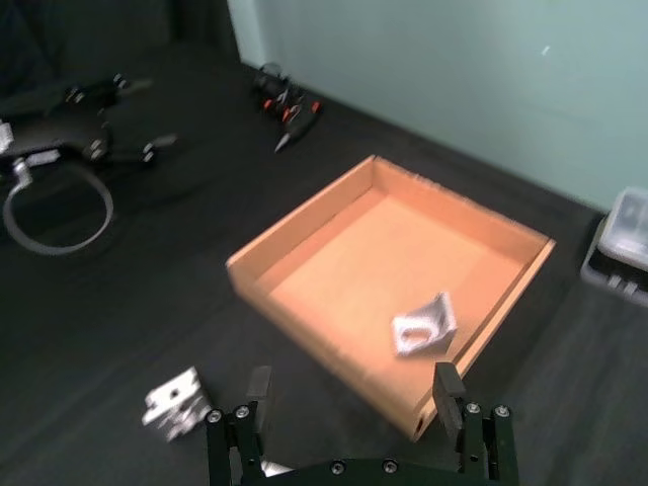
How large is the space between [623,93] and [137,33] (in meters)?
0.915

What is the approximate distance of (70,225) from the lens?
43.3 cm

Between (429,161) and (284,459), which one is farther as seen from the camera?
(429,161)

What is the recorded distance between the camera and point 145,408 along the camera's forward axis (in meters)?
0.296

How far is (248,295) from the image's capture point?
351 mm

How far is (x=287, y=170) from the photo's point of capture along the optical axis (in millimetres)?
494

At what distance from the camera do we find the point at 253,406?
0.139 m

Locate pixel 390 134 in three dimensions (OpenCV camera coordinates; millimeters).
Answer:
(91, -149, 540)

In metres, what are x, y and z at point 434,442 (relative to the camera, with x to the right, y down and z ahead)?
(0.077, 0.138, 0.274)

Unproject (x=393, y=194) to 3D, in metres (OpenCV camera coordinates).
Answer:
(0.078, -0.054, 0.444)

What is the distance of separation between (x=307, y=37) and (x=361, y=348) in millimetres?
882

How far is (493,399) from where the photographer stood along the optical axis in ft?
0.962

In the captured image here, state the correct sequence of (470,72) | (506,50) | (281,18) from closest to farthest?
(506,50)
(470,72)
(281,18)

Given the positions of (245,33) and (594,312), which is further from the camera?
(245,33)

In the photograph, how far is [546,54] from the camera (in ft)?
2.055

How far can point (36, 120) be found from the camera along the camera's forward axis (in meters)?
0.343

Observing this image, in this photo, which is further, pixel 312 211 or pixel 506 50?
pixel 506 50

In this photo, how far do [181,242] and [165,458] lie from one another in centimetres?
20.9

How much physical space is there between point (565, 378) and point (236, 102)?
0.549 meters

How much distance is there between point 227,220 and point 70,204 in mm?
191

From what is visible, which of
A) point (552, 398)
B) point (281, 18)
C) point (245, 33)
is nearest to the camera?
point (552, 398)

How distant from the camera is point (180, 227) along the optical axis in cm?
42.8

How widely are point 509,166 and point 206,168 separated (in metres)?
0.592
